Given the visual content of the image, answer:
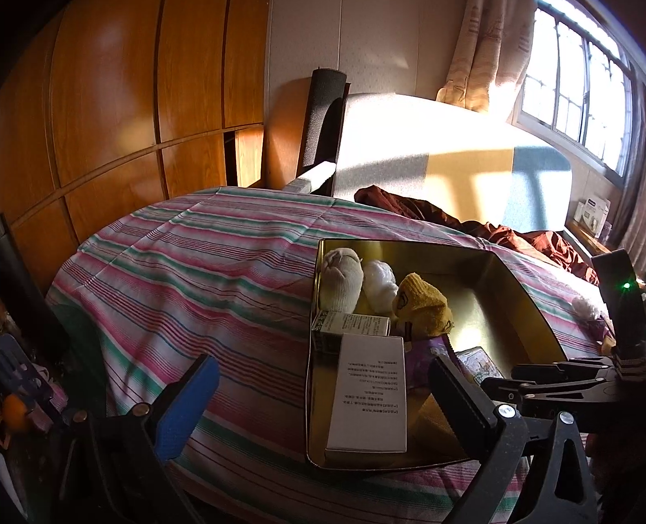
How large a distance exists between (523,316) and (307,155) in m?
1.094

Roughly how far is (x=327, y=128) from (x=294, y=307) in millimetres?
1001

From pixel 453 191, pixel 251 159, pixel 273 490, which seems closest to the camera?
pixel 273 490

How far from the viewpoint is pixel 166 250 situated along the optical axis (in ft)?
1.300

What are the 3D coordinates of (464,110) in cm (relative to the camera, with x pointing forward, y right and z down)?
(79.3, 59.1, -65.6)

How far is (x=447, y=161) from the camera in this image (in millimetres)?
875

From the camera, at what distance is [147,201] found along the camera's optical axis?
2.211ft

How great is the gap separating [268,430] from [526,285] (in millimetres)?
475

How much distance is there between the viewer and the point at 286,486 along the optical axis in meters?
0.130

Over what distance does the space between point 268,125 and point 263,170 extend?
286 mm

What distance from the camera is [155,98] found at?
551mm

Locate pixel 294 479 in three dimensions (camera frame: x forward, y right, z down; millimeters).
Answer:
(135, -22, 163)

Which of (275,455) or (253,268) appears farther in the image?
(253,268)

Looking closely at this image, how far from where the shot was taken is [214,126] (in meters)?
0.897

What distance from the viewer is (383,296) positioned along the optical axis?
0.287 metres

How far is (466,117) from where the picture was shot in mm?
793

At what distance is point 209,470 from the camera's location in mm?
132

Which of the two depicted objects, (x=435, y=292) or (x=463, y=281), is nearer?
(x=435, y=292)

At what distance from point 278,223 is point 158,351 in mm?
326

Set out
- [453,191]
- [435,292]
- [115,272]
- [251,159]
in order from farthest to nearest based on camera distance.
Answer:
[251,159] → [453,191] → [115,272] → [435,292]

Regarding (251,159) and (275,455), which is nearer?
(275,455)

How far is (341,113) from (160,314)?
3.480 feet

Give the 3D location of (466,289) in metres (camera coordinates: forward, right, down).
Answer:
(0.333, 0.217, 0.038)
